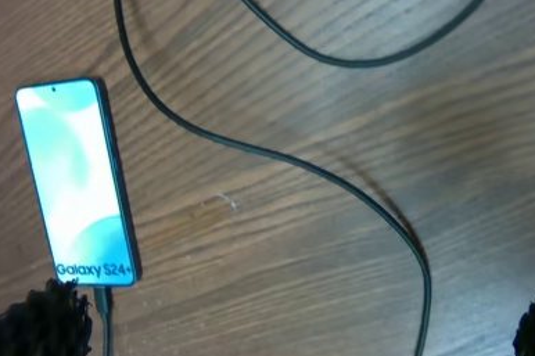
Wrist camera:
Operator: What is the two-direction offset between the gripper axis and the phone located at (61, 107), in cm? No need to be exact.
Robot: 18 cm left / 4 cm down
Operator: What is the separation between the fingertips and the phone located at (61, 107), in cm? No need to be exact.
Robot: 30 cm
